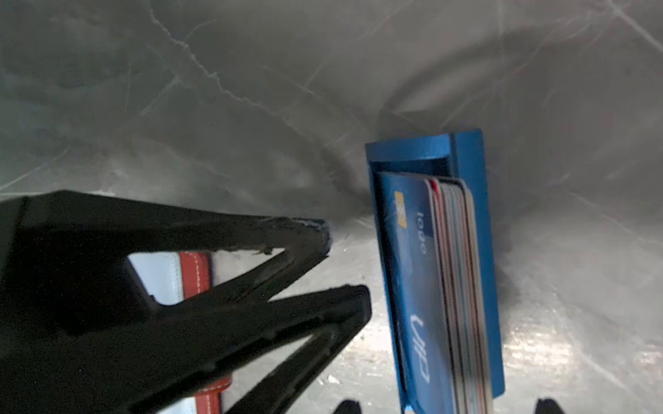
Distance from camera: which is greater, the point at (646, 6) or the point at (41, 4)? Answer in JSON.
=> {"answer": "point at (41, 4)"}
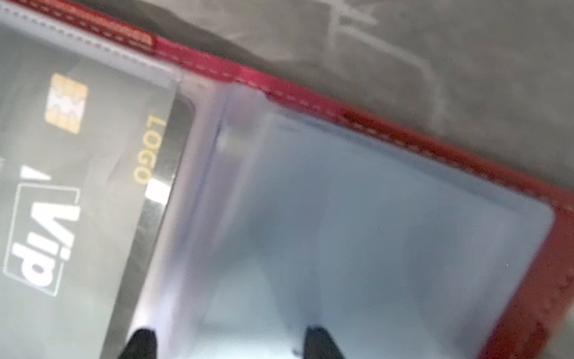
Distance from camera: which is greater, the point at (134, 0) or the point at (438, 279)? Answer in JSON.
=> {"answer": "point at (438, 279)"}
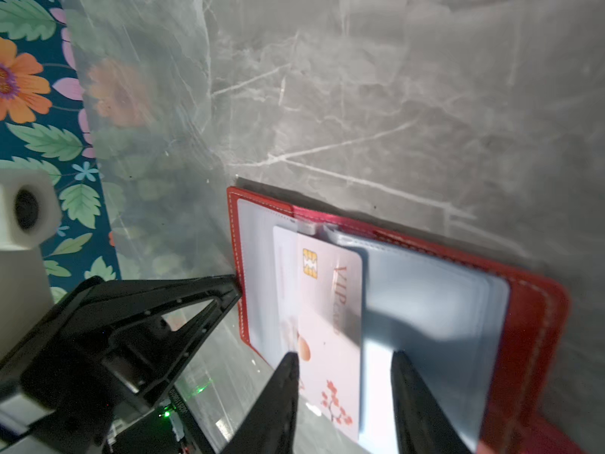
Distance from camera: which is greater, the point at (367, 102) or the point at (232, 419)? Answer in JSON.
=> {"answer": "point at (232, 419)"}
